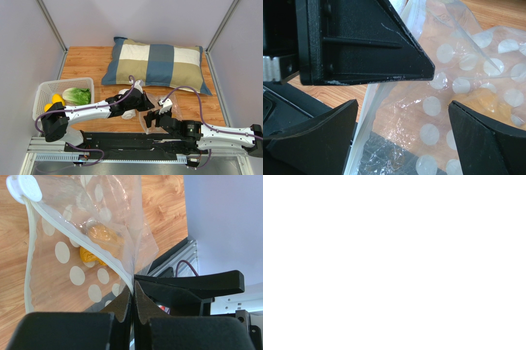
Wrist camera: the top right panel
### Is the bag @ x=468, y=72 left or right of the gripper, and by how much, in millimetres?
right: 112 millimetres

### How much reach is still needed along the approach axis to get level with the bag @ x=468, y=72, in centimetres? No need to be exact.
approx. 11 centimetres

